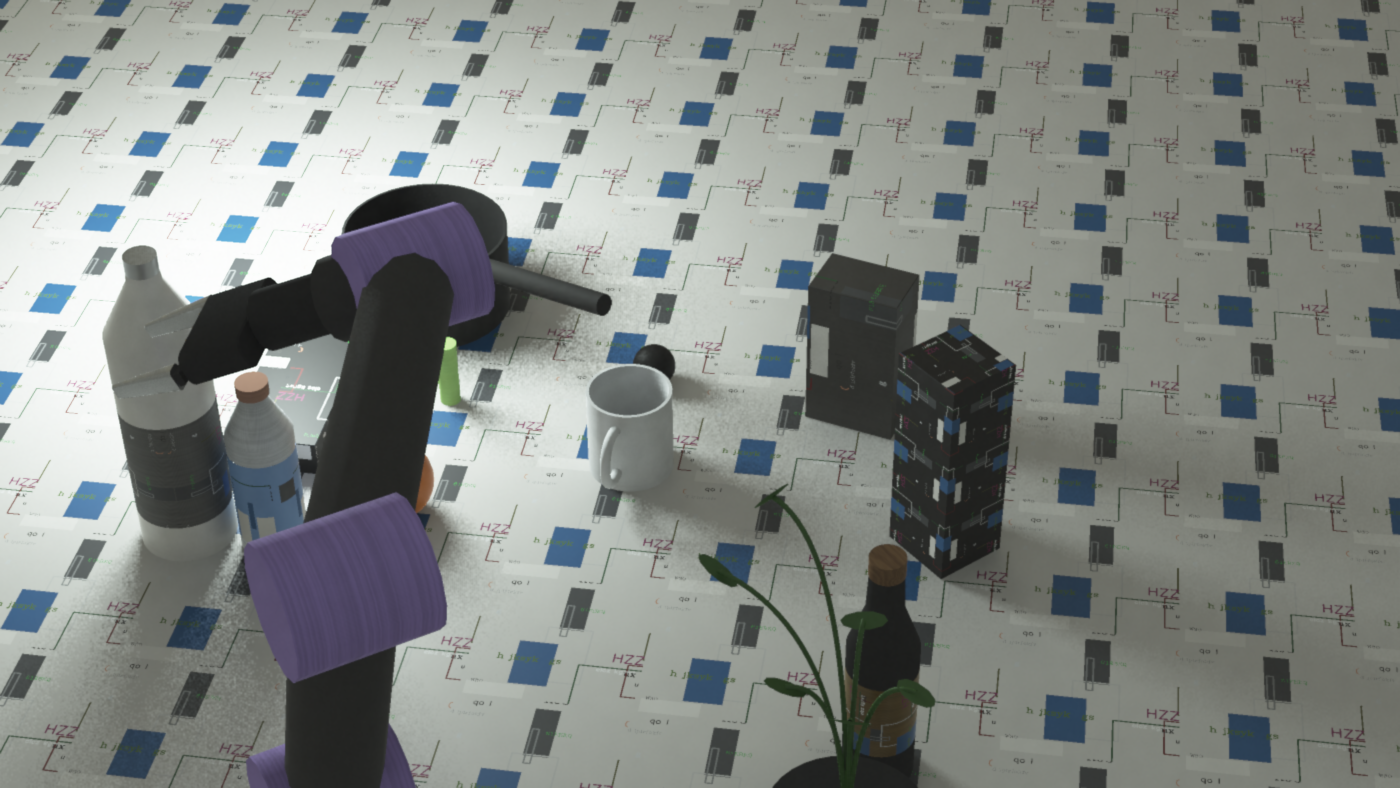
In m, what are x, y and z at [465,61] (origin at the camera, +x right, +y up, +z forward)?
(-0.284, 0.403, 2.909)

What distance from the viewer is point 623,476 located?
2263 millimetres

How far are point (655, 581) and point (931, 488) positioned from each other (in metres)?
0.264

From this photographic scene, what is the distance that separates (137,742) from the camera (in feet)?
6.636

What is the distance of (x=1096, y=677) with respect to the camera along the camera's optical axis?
2073 millimetres

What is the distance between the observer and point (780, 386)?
7.871 ft

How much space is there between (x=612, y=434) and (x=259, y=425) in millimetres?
323

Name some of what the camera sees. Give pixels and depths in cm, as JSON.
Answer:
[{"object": "cylinder", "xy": [449, 375], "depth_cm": 235.6}, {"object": "bottle", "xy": [262, 461], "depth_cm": 213.1}]

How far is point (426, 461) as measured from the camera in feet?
7.301

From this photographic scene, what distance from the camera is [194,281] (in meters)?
2.551

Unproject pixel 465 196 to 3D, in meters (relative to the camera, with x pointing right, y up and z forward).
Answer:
(-0.246, 0.207, 2.519)

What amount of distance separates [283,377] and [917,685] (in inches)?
35.76

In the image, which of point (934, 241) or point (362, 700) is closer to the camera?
point (362, 700)

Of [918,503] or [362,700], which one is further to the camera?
[918,503]

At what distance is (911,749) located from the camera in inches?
77.31

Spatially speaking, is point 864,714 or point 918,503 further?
point 918,503

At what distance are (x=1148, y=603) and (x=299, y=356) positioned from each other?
0.864 meters

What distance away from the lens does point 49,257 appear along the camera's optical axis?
2.589 metres
